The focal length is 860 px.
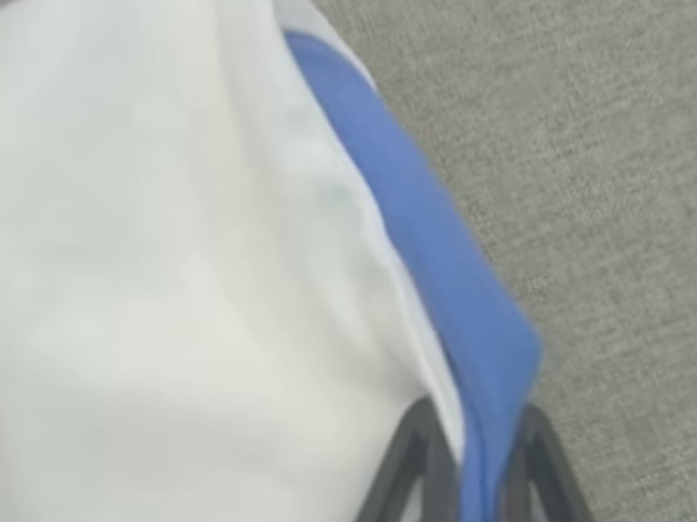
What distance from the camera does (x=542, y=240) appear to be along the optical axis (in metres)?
0.16

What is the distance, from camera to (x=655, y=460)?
14.0cm

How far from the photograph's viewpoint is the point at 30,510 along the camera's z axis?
0.15 m

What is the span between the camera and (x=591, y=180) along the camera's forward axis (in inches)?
6.64

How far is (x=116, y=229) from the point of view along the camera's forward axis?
0.509 ft

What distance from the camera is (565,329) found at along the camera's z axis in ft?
0.51

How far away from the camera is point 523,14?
0.19 m

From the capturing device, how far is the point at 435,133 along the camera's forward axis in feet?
0.60

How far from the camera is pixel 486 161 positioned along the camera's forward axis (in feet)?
0.58
